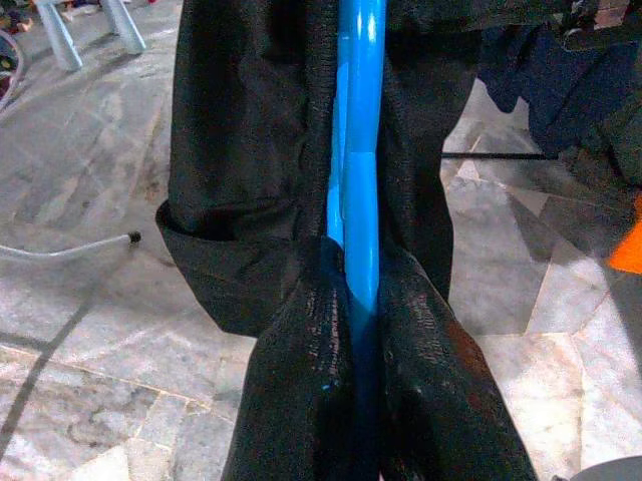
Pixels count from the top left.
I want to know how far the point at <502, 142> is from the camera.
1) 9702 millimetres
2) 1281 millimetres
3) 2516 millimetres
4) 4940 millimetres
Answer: 2
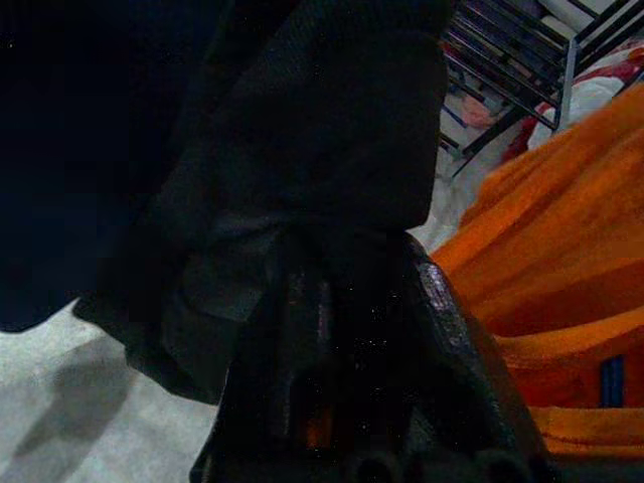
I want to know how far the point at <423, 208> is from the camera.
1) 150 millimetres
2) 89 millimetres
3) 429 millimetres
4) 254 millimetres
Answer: 2
